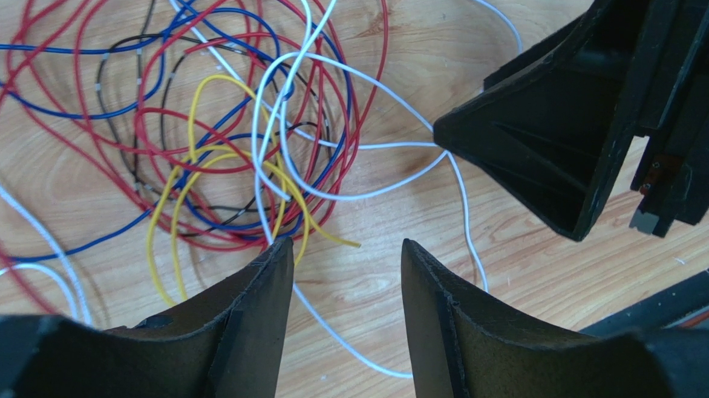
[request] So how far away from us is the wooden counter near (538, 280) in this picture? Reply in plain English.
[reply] About 22.9cm.
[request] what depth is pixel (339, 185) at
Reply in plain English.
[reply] The depth is 19.7cm.
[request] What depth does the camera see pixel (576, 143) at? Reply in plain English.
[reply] 13.7cm or so.
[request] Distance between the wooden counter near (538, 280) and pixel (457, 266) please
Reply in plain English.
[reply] approx 5.2cm
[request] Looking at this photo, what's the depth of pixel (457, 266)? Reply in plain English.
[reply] It's 21.7cm away.
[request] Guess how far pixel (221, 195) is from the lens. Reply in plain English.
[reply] About 18.8cm.
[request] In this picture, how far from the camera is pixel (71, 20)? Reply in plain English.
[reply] Maybe 17.2cm.
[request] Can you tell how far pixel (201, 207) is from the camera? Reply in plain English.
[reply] Its depth is about 18.4cm.
